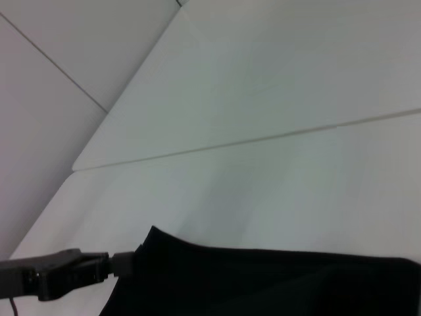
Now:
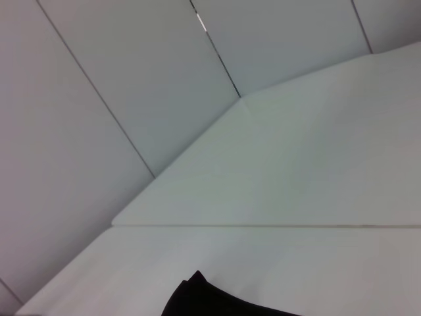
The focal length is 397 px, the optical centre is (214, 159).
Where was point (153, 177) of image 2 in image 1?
[106, 113]
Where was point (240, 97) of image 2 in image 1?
[181, 5]
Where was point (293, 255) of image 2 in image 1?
[253, 172]
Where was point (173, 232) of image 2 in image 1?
[134, 168]
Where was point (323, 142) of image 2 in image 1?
[271, 44]
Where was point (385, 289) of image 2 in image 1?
[345, 191]
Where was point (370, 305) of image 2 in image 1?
[332, 210]
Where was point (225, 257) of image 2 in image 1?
[188, 185]
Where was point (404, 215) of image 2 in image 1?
[358, 110]
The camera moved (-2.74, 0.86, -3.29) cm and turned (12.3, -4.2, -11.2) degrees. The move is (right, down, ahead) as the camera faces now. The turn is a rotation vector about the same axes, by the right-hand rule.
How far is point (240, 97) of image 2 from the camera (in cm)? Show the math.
Same point in image 1: (181, 5)
Lens distortion: small
Corrected for the turn = (181, 5) rotated by (-12.3, 4.2, 11.2) degrees = (232, 96)
Parallax in x = 232 - 240 = -8 px, too small to triangulate
Estimated depth ≈ 120.7 cm
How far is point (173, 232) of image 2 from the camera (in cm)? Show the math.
Same point in image 1: (134, 168)
Lens distortion: small
Corrected for the turn = (134, 168) rotated by (-12.3, 4.2, 11.2) degrees = (154, 241)
Parallax in x = 154 - 173 = -19 px
Pixels from centre = 154 - 214 = -60 px
Depth = (focal length × move right - pixels from centre × move ahead) / parallax = (397 × (-2.74) - (-60) × (-3.29)) / (-19) = (-1087.78 - 197.4) / (-19) = -1285.18 / (-19) = 67.6 cm
